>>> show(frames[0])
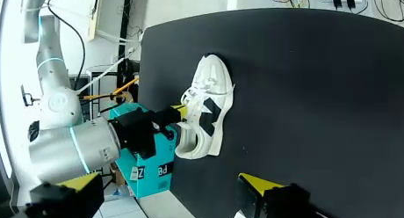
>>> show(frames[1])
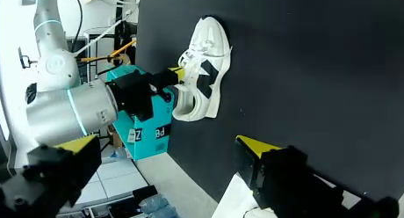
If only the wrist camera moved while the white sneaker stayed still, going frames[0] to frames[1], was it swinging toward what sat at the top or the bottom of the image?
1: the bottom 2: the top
1: the bottom
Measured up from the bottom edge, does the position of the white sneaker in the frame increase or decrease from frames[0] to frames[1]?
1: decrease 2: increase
2: increase
